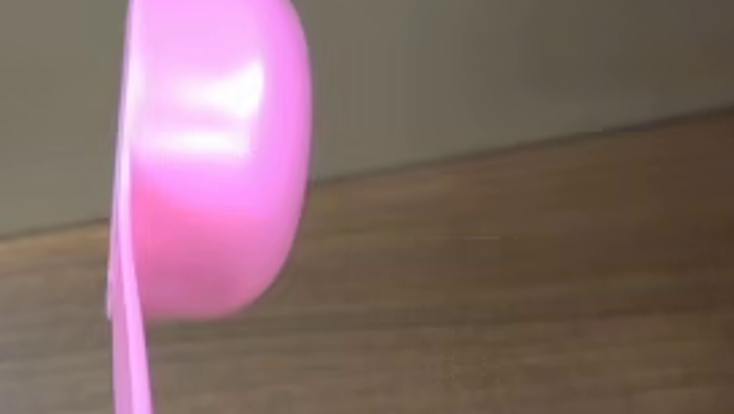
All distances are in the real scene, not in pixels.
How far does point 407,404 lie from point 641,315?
145 mm

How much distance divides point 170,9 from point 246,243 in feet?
0.138

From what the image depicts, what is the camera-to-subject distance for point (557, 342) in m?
0.543

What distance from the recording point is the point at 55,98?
1.585ft

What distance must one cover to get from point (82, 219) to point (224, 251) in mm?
481

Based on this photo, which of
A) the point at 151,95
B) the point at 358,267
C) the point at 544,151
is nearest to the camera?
the point at 151,95

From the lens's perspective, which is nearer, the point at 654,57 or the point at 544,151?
the point at 654,57

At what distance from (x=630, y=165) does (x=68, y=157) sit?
0.361 metres

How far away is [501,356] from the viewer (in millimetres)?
538

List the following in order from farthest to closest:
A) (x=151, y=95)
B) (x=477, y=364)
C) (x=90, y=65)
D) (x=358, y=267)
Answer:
1. (x=358, y=267)
2. (x=477, y=364)
3. (x=90, y=65)
4. (x=151, y=95)

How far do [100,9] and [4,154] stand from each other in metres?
0.135

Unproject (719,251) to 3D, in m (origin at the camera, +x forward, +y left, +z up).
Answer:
(0.577, -0.202, -0.026)

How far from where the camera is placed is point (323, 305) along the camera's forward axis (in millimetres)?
557

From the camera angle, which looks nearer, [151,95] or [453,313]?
[151,95]

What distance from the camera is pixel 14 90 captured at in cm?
46.9

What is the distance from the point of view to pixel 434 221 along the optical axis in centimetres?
59.0

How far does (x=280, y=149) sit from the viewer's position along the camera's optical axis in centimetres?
14.4

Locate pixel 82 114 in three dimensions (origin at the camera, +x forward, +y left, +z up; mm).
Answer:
(499, 169, 55)

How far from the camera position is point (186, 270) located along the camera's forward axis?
14.0cm

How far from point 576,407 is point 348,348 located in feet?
0.421

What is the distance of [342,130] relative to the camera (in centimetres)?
56.9

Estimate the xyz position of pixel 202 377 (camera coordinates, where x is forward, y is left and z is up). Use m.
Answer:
(0.528, 0.100, -0.105)

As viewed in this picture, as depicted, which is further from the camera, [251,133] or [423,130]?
[423,130]
